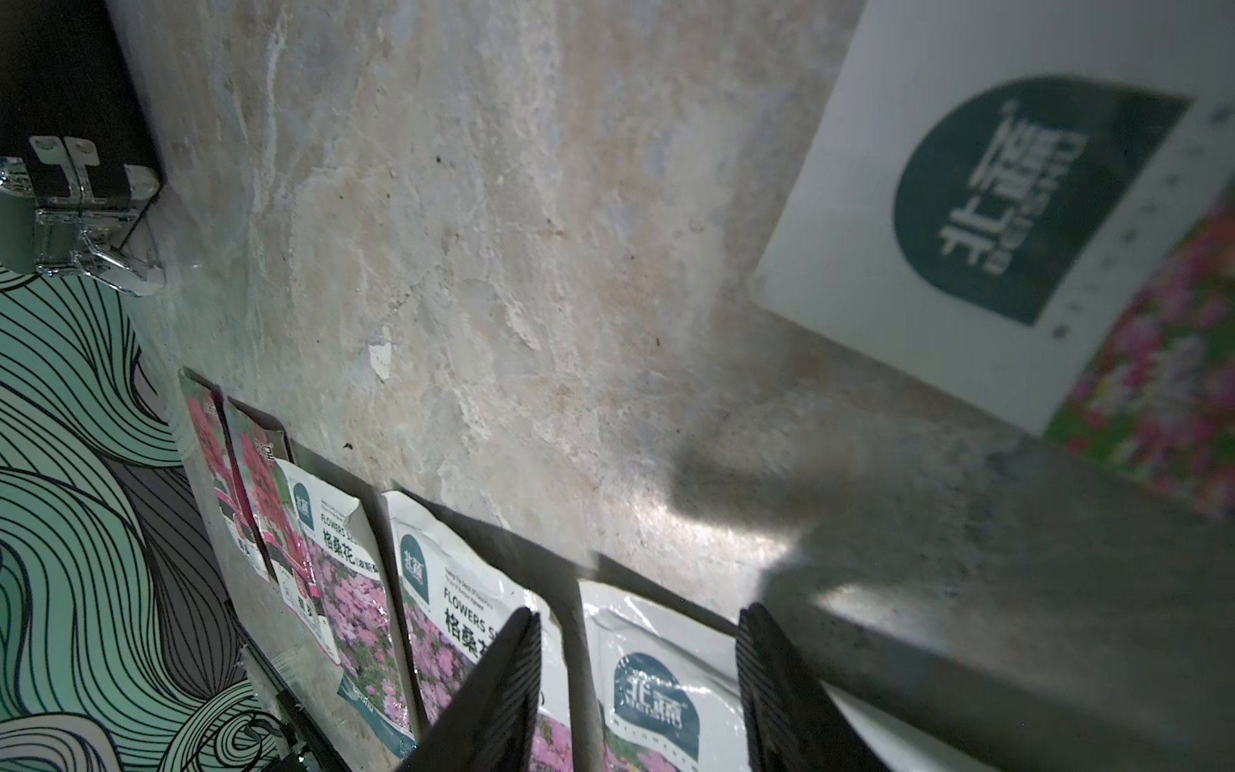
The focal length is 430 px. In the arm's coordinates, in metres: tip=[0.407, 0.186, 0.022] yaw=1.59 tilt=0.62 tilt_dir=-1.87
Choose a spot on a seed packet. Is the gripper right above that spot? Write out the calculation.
Seed packet: pixel (460, 599)
Spot straight below the gripper: (672, 577)
Error right in the picture: about -0.084 m
Error up in the picture: about -0.042 m
Picture right, in the arm's axes = (cos(yaw), sin(yaw)) = (cos(1.59), sin(1.59)) = (-0.019, 1.000)
Picture up, in the arm's axes = (-sin(yaw), cos(yaw)) = (-1.000, -0.019)
Move = error right * picture right + error up * picture up = -0.084 * (-0.019, 1.000) + (-0.042) * (-1.000, -0.019) = (0.044, -0.083) m
Target = tip + move = (0.407, 0.186) + (0.044, -0.083) = (0.451, 0.103) m
Length of the move = sqrt(0.044^2 + (-0.083)^2) = 0.094 m
Lined up (within 0.02 m)? 0.094 >= 0.02, so no
